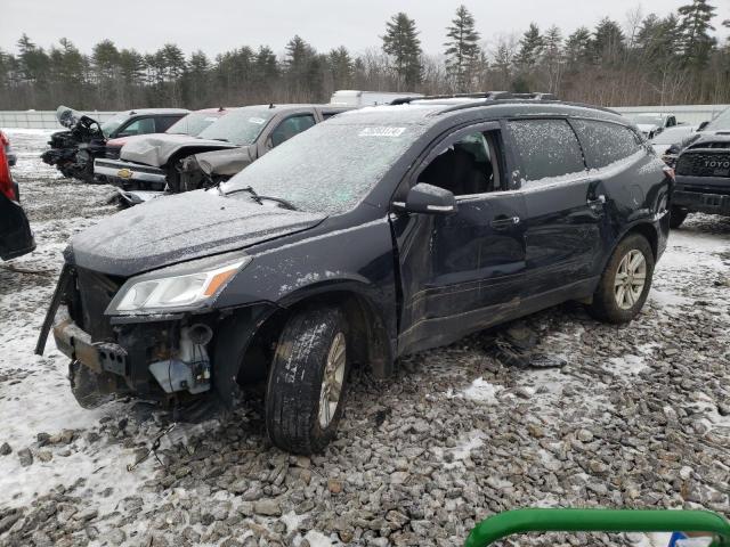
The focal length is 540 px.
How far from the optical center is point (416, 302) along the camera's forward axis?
9.78 ft

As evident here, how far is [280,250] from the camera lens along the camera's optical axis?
2457mm

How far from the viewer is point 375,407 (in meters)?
3.15

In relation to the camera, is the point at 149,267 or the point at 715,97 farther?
the point at 715,97

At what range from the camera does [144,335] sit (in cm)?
229

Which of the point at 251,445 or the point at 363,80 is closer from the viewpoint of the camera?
the point at 251,445

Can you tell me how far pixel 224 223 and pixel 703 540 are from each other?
2238 millimetres

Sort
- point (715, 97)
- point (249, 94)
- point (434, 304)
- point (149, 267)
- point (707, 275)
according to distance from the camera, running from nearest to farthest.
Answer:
point (149, 267), point (434, 304), point (707, 275), point (715, 97), point (249, 94)

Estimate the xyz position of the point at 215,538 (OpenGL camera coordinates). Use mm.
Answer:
(-606, -1071, -2168)

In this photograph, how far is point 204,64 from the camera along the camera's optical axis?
6141 cm

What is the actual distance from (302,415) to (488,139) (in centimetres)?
208

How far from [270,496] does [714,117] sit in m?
9.50

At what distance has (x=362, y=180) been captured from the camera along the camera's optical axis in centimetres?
296

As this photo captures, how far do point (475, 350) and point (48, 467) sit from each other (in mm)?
2699

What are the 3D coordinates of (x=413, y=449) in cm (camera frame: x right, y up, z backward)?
(25, -91, -276)

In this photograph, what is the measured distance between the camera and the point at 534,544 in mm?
2148

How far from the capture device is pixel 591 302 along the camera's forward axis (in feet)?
14.1

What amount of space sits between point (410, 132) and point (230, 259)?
1.39 m

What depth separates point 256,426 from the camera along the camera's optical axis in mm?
2922

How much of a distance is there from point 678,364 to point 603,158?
1.60 metres

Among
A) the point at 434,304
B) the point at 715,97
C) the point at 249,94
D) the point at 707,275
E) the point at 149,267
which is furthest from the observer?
the point at 249,94

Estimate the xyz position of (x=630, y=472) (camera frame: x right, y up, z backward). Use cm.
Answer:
(128, -96, -259)
